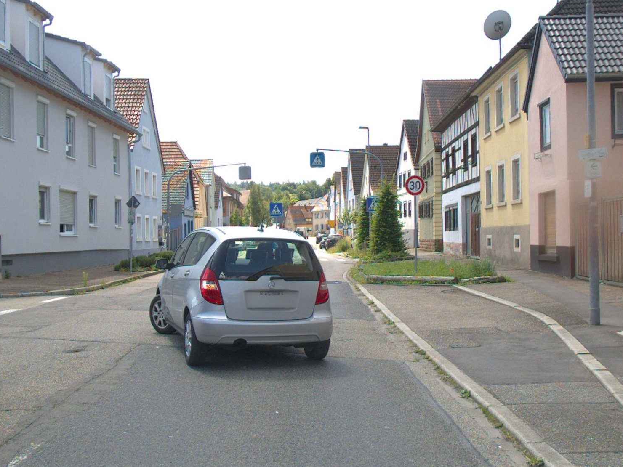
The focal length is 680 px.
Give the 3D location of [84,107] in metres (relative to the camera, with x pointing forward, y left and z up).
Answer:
(27.26, 9.16, 4.86)

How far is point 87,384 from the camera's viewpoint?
6.90m

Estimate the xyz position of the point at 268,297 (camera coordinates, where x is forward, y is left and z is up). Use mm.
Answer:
(7748, 492, -700)

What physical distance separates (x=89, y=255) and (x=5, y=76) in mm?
9476

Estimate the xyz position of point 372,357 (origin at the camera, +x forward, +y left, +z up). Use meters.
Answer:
(8.66, -0.78, -1.50)

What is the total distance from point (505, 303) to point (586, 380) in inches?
279

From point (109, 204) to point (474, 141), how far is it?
56.9 ft

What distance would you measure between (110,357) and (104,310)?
5668mm

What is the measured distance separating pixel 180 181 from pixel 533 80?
112ft

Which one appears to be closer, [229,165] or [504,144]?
[504,144]

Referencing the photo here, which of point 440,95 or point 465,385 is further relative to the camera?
point 440,95

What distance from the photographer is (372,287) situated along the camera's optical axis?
62.7ft

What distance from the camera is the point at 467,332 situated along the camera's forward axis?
34.0 feet

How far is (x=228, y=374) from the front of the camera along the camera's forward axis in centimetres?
757

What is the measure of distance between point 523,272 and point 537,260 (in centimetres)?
84

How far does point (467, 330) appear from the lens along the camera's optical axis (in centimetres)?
1050

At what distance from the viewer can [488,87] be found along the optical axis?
2845 centimetres

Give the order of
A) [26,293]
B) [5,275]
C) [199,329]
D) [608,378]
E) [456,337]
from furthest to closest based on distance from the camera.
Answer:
[5,275]
[26,293]
[456,337]
[199,329]
[608,378]

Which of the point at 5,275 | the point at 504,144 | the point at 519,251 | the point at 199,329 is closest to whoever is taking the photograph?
the point at 199,329

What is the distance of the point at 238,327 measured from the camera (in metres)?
7.56

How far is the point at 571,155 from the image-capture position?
18.7 metres

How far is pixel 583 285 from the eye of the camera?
51.8 feet

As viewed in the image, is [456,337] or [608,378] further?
[456,337]
